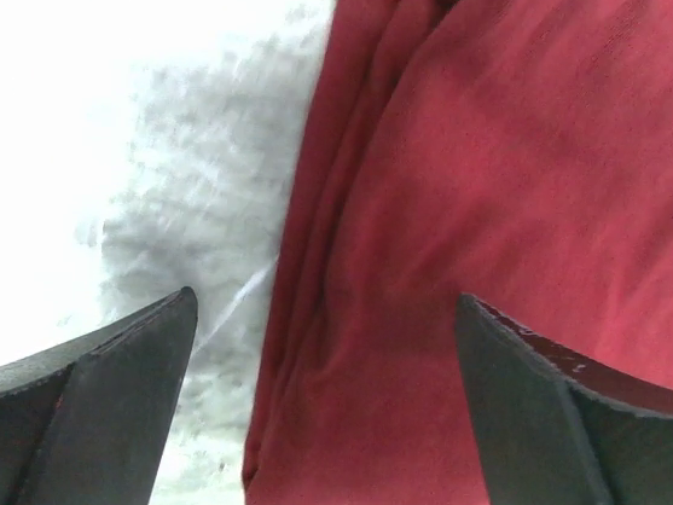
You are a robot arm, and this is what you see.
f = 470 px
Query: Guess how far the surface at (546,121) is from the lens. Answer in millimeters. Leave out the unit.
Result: 148
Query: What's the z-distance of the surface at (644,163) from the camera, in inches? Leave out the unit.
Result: 6.4
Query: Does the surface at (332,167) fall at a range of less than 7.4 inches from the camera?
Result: Yes.
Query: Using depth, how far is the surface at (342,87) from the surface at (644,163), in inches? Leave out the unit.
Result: 4.4
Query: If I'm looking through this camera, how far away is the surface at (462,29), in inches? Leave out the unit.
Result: 5.1
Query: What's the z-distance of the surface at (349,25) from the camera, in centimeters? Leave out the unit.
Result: 12.8
